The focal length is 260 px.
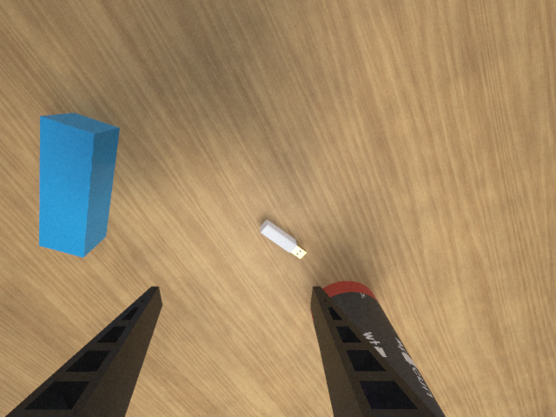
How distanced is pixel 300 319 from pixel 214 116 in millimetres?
209

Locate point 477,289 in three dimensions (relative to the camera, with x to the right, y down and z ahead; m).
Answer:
(0.186, 0.077, 0.268)

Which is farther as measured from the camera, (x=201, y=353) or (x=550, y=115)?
(x=201, y=353)

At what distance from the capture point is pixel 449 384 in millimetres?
325

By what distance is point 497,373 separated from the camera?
0.32 metres

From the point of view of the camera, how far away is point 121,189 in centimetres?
19.7

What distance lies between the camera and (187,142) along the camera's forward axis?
0.616 ft

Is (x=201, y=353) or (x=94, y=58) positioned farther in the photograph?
(x=201, y=353)

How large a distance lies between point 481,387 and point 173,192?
41.2 cm

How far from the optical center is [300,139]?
195mm

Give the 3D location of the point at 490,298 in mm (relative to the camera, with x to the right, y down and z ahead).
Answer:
(202, 87, 273)

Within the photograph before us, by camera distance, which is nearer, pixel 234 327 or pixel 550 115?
pixel 550 115

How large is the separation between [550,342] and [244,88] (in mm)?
403

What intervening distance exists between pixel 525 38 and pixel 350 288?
212 mm

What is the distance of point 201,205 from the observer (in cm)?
20.9

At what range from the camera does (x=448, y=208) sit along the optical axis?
0.23m

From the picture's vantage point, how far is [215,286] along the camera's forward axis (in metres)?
0.24
